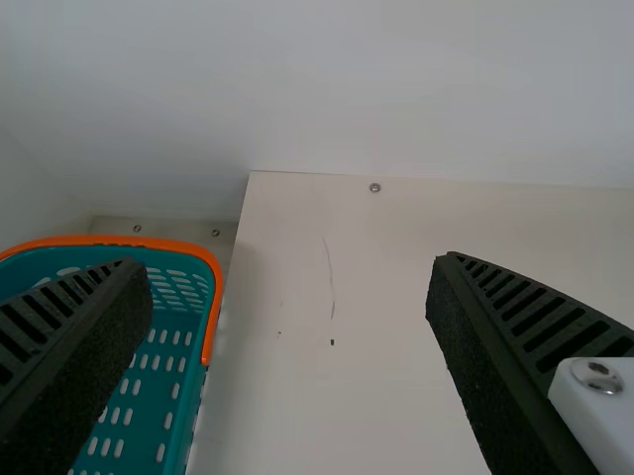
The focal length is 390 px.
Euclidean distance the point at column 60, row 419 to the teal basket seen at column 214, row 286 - 31.5 centimetres.
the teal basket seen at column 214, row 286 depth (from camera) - 38.3 centimetres.
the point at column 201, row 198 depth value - 60.0 centimetres.
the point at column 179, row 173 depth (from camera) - 55.0 centimetres.
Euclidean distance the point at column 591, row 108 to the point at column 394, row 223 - 23.8 centimetres.
